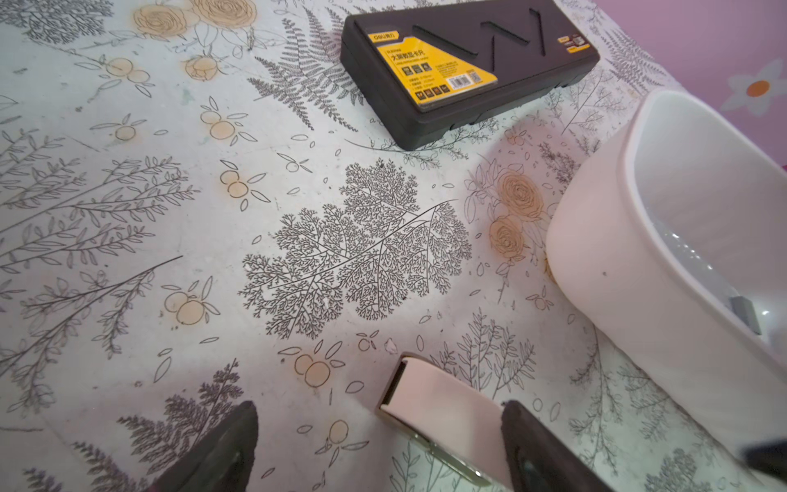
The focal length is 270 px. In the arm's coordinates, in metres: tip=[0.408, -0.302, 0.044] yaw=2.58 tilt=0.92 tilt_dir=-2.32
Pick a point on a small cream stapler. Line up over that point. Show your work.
Small cream stapler: at (443, 409)
Where the gripper would land: (361, 411)
Offset right in the image ≈ 0.024 m
Offset up in the image ≈ 0.002 m
Image right, in the arm's axes = (cos(yaw), sin(yaw)) = (cos(2.58), sin(2.58)) = (-0.846, 0.533)
Image up, in the arm's axes = (-sin(yaw), cos(yaw)) = (-0.533, -0.846)
Move = offset right × image right + offset up × image up = 0.024 × (-0.846, 0.533) + 0.002 × (-0.533, -0.846) = (-0.021, 0.011) m
Target = tip + move = (0.408, -0.302) + (-0.021, 0.011) = (0.387, -0.291) m
Distance to move = √((-0.021)² + 0.011²) = 0.024 m
Lined up before the move (within 0.02 m)? 0.024 ≥ 0.02, so no
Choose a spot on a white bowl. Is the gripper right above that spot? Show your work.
White bowl: at (597, 255)
Where the gripper would land: (361, 411)
Offset right in the image ≈ 0.109 m
Offset up in the image ≈ 0.065 m
Image right, in the arm's axes = (cos(yaw), sin(yaw)) = (cos(2.58), sin(2.58)) = (-0.846, 0.533)
Image up, in the arm's axes = (-sin(yaw), cos(yaw)) = (-0.533, -0.846)
Move = offset right × image right + offset up × image up = 0.109 × (-0.846, 0.533) + 0.065 × (-0.533, -0.846) = (-0.127, 0.003) m
Target = tip + move = (0.408, -0.302) + (-0.127, 0.003) = (0.281, -0.299) m
Distance to move = √((-0.127)² + 0.003²) = 0.127 m
Lined up (within 0.02 m)? 0.127 ≥ 0.02, so no
